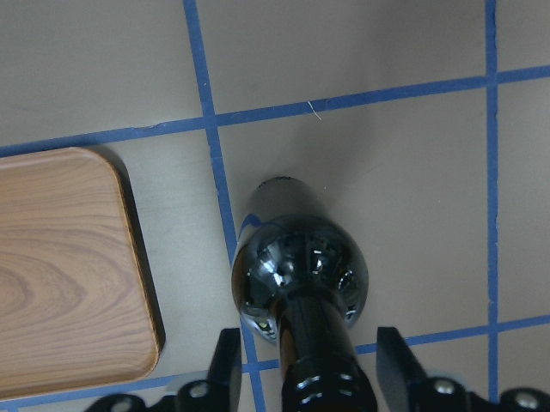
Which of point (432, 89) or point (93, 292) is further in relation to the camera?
point (93, 292)

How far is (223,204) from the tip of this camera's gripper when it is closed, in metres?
0.211

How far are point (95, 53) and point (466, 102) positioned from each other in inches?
12.20

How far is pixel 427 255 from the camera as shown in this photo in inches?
14.77

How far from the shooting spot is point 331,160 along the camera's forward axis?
348mm

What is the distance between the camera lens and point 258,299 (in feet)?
0.648

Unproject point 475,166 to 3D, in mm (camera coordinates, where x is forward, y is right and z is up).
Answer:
(357, 178, 36)

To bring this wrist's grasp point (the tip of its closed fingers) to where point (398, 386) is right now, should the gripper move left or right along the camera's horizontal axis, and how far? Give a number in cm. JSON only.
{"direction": "right", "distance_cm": 2.7}

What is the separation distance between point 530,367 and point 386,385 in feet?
1.193

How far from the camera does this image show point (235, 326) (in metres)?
0.389

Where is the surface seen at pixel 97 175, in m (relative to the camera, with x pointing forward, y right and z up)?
(0.339, -0.153, 0.027)

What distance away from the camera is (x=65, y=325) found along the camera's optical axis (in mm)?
371

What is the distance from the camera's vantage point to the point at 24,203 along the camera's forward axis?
342 mm

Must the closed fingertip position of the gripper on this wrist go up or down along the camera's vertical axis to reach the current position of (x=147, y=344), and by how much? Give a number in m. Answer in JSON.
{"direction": "down", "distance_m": 0.073}

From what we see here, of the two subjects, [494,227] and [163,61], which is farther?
[494,227]

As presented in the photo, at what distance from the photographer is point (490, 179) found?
36.0cm

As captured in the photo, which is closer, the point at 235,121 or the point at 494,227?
the point at 235,121

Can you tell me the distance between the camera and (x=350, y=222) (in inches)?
14.30

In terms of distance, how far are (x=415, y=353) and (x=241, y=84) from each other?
0.309 m

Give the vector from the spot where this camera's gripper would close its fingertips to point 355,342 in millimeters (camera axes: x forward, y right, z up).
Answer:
(234, 65, -77)

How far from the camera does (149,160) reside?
340 millimetres

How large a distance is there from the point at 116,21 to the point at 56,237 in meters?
0.189

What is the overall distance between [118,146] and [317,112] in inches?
6.72

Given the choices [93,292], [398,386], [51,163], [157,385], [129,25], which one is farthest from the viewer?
[157,385]

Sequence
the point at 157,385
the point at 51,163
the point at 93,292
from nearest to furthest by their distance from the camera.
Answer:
1. the point at 51,163
2. the point at 93,292
3. the point at 157,385

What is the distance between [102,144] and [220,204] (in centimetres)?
11.0

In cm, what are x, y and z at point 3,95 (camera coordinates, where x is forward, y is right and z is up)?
(32.1, -22.2, 9.1)
